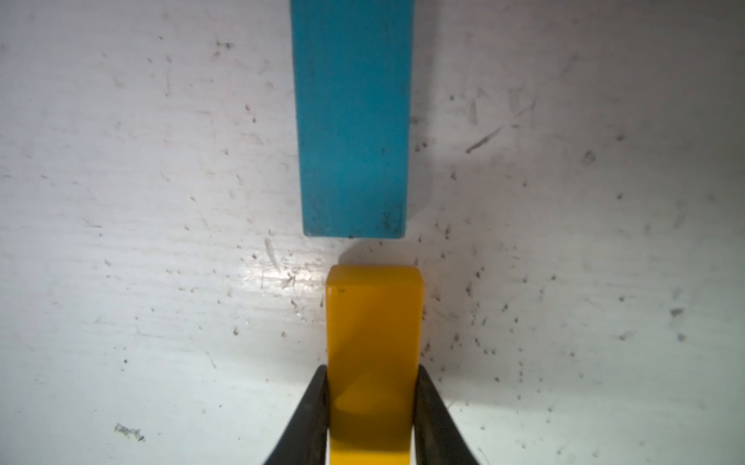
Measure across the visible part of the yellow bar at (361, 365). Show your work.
Real size ≈ 2.8 cm
Opposite edges: (328, 365), (417, 365)
Size in the image = 417 - 328 = 89 px
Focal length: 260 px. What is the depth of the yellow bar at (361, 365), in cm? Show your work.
Depth = focal length · real size / size in the image = 260 · 2.8 / 89 = 8.2 cm
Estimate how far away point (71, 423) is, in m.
0.121
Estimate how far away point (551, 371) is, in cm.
9.7
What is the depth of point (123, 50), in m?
0.079
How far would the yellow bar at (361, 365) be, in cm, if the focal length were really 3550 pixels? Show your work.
Depth = focal length · real size / size in the image = 3550 · 2.8 / 89 = 111.7 cm
